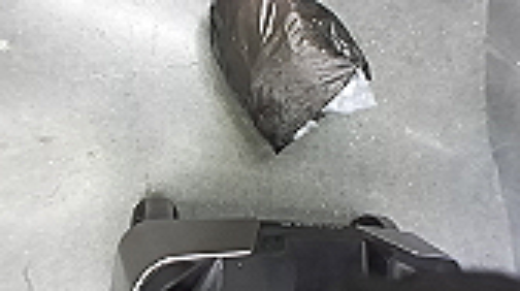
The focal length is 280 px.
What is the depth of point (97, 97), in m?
0.563
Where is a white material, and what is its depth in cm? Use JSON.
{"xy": [357, 94], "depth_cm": 52.6}
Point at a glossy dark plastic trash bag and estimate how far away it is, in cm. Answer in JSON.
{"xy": [301, 66], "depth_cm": 49.1}
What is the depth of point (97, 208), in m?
0.584
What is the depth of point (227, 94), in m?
0.662
